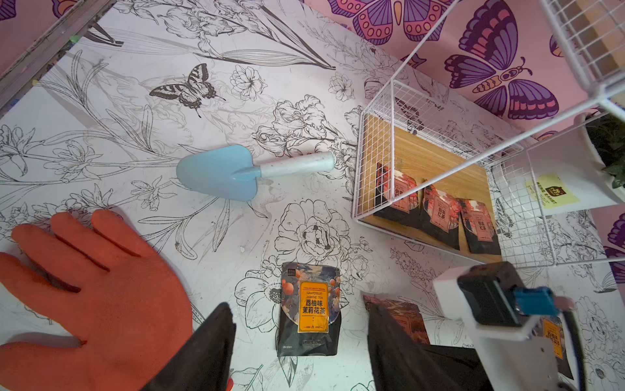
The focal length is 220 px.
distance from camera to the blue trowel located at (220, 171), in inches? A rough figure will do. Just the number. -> 10
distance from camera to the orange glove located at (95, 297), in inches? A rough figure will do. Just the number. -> 7
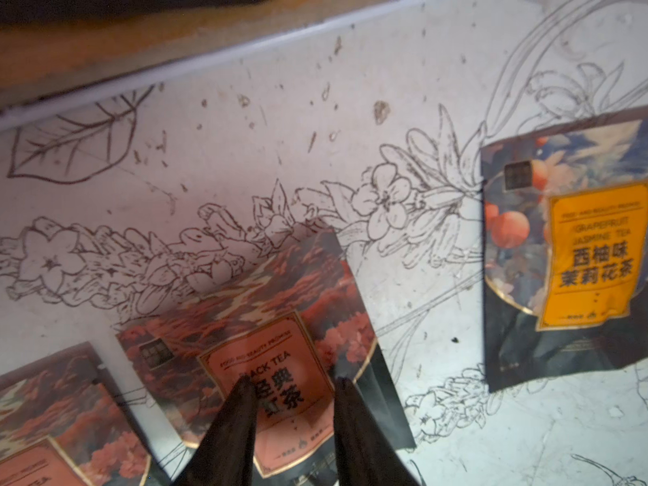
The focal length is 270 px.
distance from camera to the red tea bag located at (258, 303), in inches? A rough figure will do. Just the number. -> 3
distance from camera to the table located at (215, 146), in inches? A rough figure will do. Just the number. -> 3
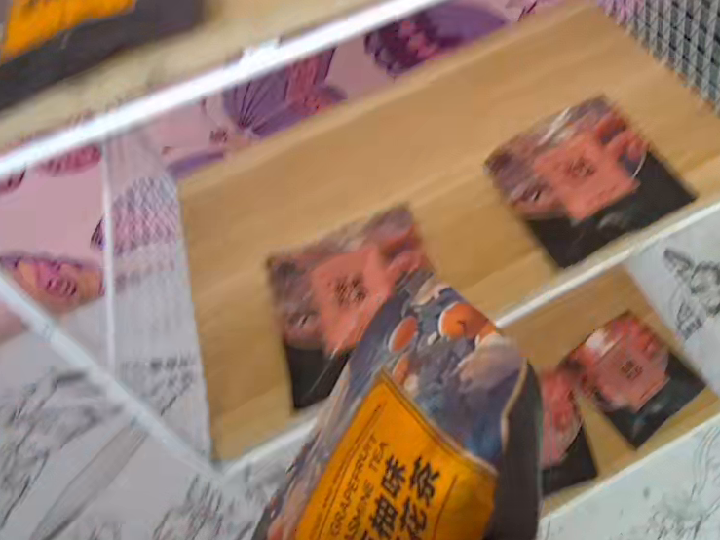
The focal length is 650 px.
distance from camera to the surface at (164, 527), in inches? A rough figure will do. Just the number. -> 23
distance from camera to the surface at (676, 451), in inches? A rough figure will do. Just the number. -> 19
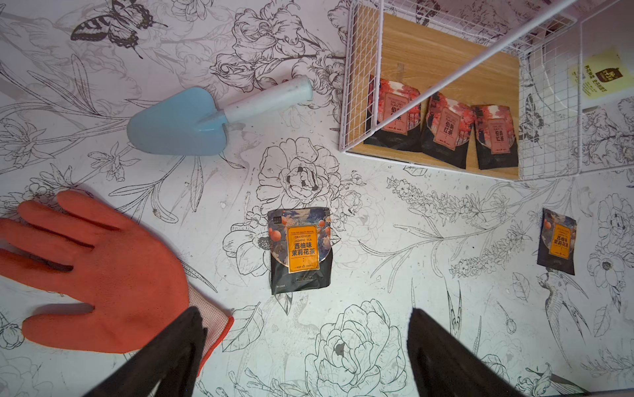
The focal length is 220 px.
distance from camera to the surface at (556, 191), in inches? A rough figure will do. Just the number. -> 15
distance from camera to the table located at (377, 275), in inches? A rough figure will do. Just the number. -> 12
